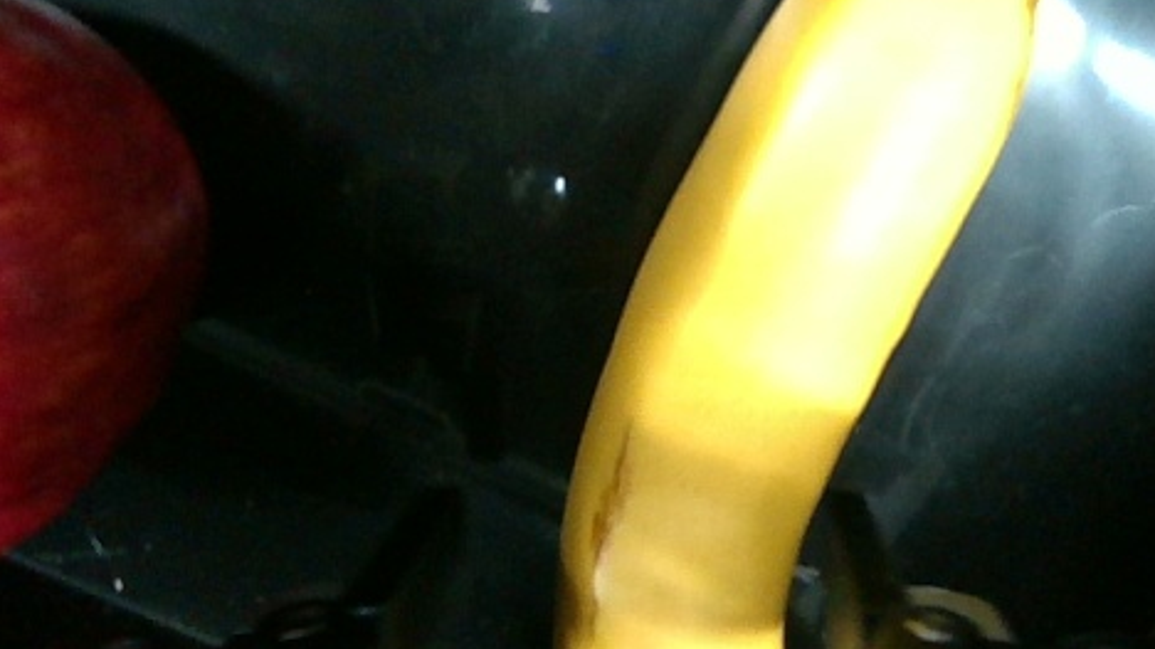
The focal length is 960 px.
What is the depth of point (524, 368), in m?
0.167
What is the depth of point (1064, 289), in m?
0.168
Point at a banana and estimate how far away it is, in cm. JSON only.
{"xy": [823, 201], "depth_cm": 12.1}
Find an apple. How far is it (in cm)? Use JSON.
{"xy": [55, 198], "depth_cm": 10.3}
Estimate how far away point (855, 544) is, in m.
0.138
